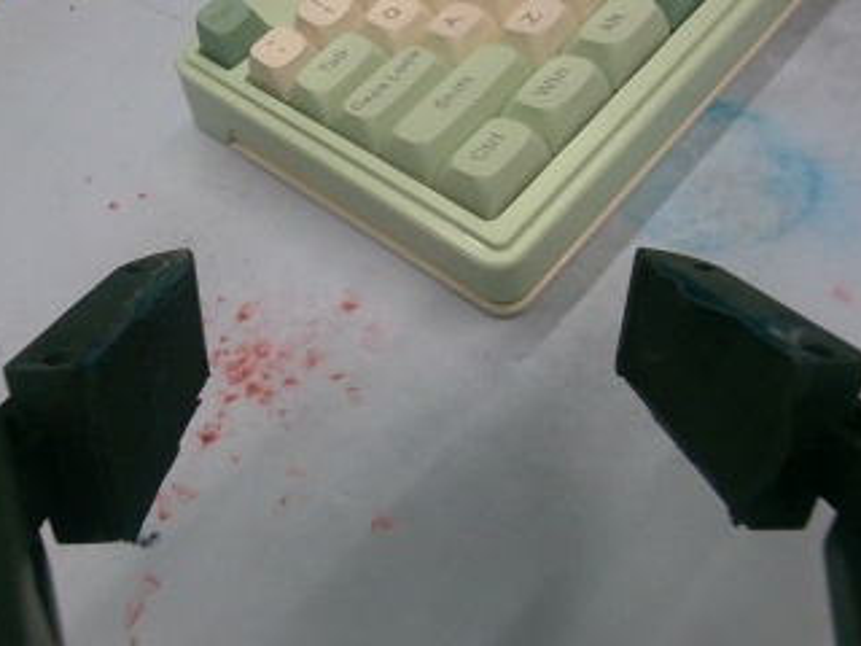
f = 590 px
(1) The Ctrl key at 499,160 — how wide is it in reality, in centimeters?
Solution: 2.2 centimeters
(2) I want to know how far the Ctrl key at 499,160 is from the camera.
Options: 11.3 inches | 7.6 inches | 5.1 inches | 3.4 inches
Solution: 5.1 inches
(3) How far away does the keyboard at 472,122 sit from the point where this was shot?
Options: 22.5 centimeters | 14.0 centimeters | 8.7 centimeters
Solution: 14.0 centimeters
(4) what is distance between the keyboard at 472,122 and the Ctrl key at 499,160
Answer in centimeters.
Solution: 1.7 centimeters
